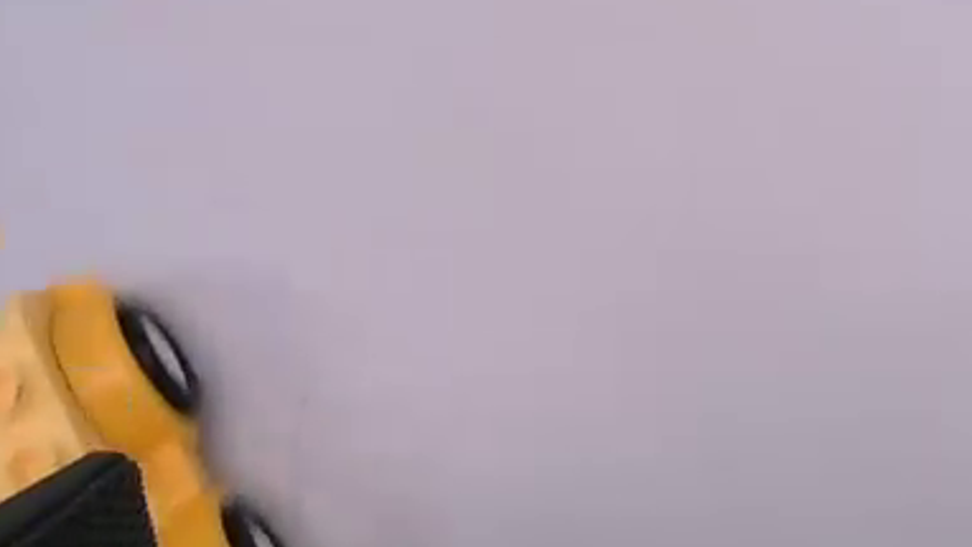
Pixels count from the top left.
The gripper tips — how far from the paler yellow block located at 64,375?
0.138 metres
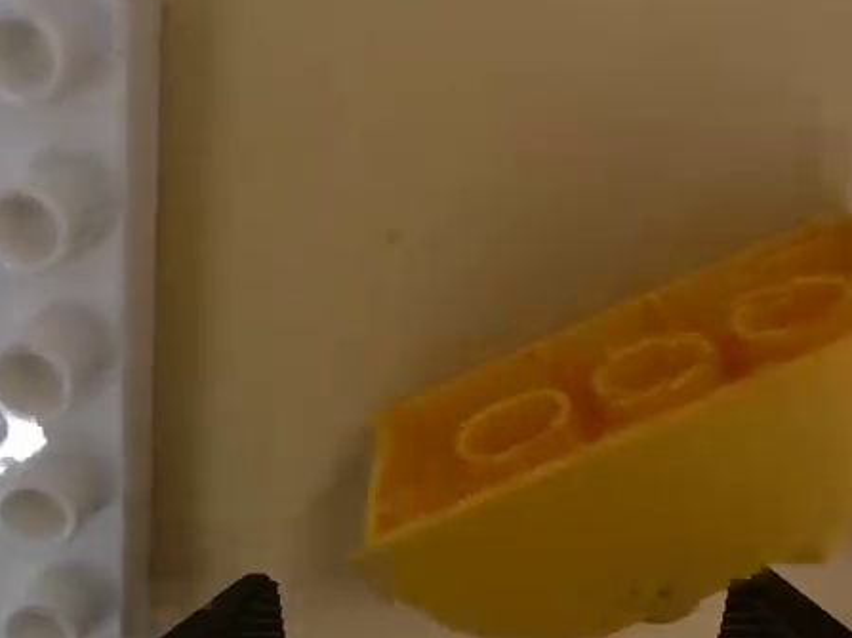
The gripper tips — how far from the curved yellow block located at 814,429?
0.046 metres
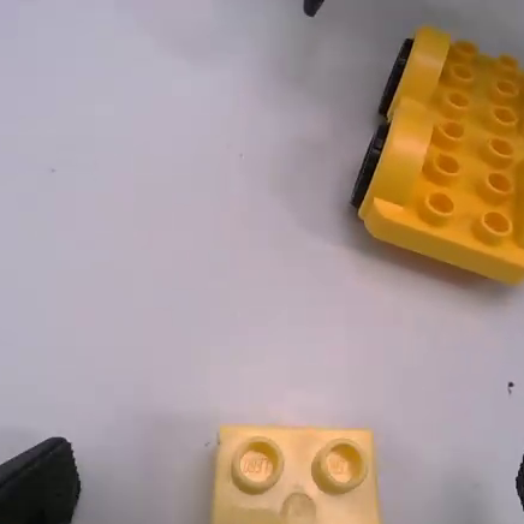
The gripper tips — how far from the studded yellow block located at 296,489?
0.006 metres
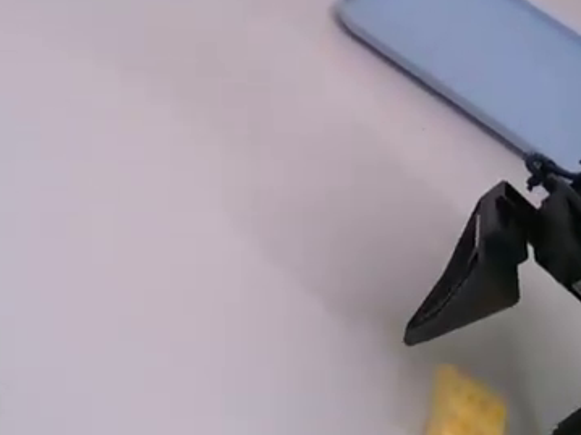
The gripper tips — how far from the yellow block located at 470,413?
0.245 metres
